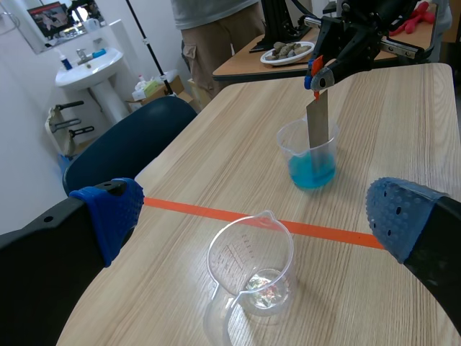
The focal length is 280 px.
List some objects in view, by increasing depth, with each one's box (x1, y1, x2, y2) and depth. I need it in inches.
1. orange tape strip: [144, 198, 383, 249]; 14.2 in
2. clear plastic measuring cup: [204, 210, 296, 346]; 14.3 in
3. clear cup with blue liquid: [277, 118, 339, 189]; 16.8 in
4. dark blue chair: [63, 97, 197, 195]; 29.5 in
5. white plate: [260, 41, 315, 66]; 34.1 in
6. grey stone: [274, 42, 285, 53]; 36.3 in
7. wall mirror: [0, 0, 106, 53]; 84.1 in
8. white sink: [55, 48, 123, 90]; 85.1 in

